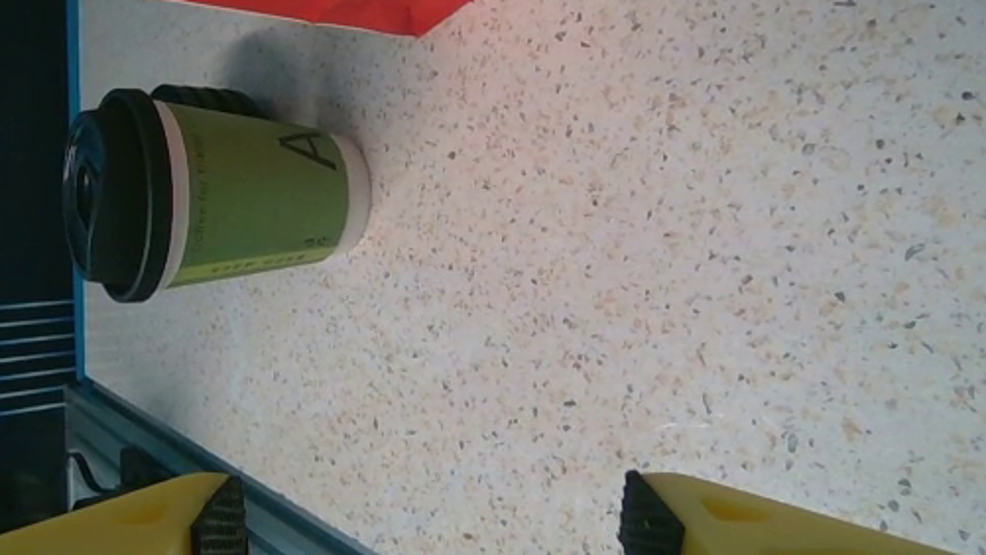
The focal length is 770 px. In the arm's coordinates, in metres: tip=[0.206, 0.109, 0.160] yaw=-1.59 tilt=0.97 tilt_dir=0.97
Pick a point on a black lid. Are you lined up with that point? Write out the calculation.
Black lid: pixel (117, 174)
Spot straight below the gripper: (910, 361)
Offset right in the image ≈ -0.226 m
Offset up in the image ≈ 0.057 m
Image right, in the arm's axes = (cos(yaw), sin(yaw)) = (cos(-1.59), sin(-1.59)) = (-0.019, -1.000)
Image up, in the arm's axes = (-sin(yaw), cos(yaw)) = (1.000, -0.019)
Move = offset right × image right + offset up × image up = -0.226 × (-0.019, -1.000) + 0.057 × (1.000, -0.019) = (0.061, 0.225) m
Goal = tip + move = (0.206, 0.109) + (0.061, 0.225) = (0.267, 0.334) m
Distance to move = √(0.061² + 0.225²) = 0.233 m
Lined up (within 0.02 m)? 0.233 ≥ 0.02, so no
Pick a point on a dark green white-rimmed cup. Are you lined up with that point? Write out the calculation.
Dark green white-rimmed cup: pixel (184, 193)
Spot straight below the gripper: (910, 361)
Offset right in the image ≈ -0.217 m
Offset up in the image ≈ 0.049 m
Image right, in the arm's axes = (cos(yaw), sin(yaw)) = (cos(-1.59), sin(-1.59)) = (-0.019, -1.000)
Image up, in the arm's axes = (-sin(yaw), cos(yaw)) = (1.000, -0.019)
Move = offset right × image right + offset up × image up = -0.217 × (-0.019, -1.000) + 0.049 × (1.000, -0.019) = (0.053, 0.216) m
Goal = tip + move = (0.206, 0.109) + (0.053, 0.216) = (0.259, 0.325) m
Distance to move = √(0.053² + 0.216²) = 0.222 m
Lined up (within 0.02 m)? 0.222 ≥ 0.02, so no
